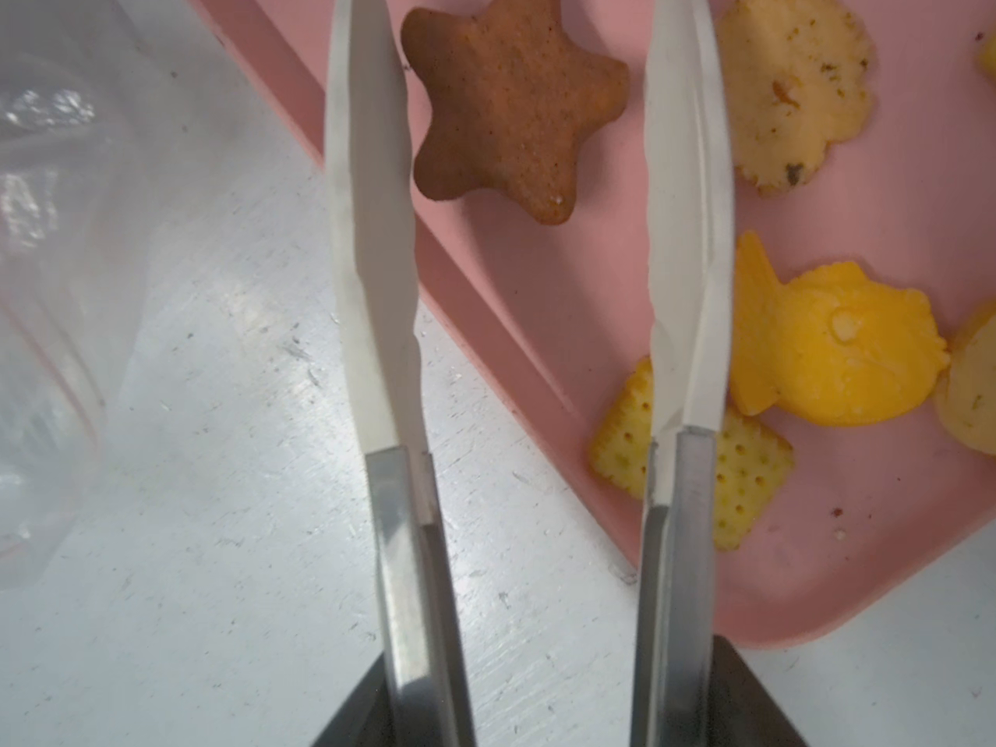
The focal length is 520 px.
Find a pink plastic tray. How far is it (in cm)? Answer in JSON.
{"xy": [953, 201], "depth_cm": 13.3}
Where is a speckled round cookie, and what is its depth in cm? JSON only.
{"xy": [792, 41], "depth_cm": 12.5}
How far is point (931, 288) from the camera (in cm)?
13.7
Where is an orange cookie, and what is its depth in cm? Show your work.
Location: (521, 93)
Opposite edges: (430, 100), (628, 82)
Size in the image = sqrt((628 - 430)^2 + (100 - 82)^2) = 199 px
Physical size: about 4.7 cm
Distance = focal length * physical size / size in the image = 520 * 4.7 / 199 = 12.3 cm
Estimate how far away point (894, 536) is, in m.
0.14
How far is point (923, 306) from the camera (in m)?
0.13
